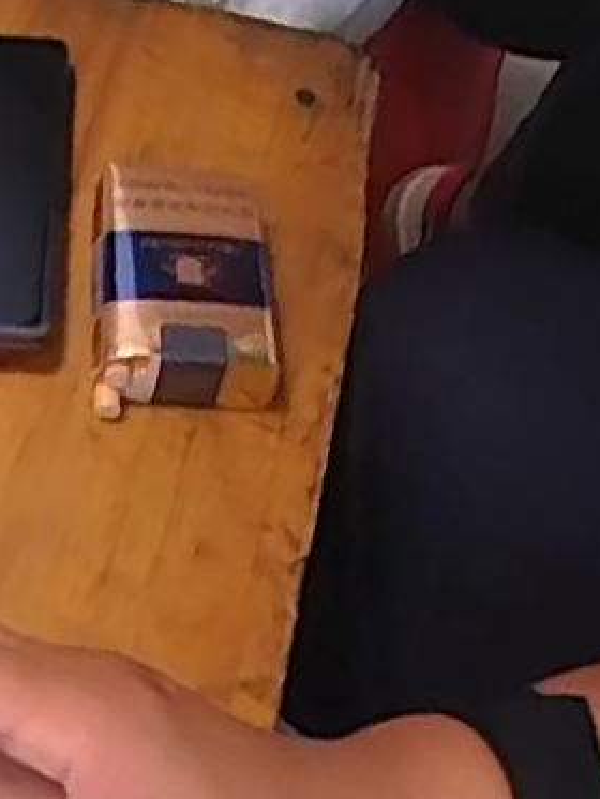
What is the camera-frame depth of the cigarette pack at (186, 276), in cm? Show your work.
Edges: (186, 170), (186, 407)
Real size across the line of sight ≈ 7.6 cm
Size in pixels = 407 - 170 = 237 px
Focal length ≈ 1380 px
Depth = focal length * real size / size in pixels = 1380 * 7.6 / 237 = 44.3 cm
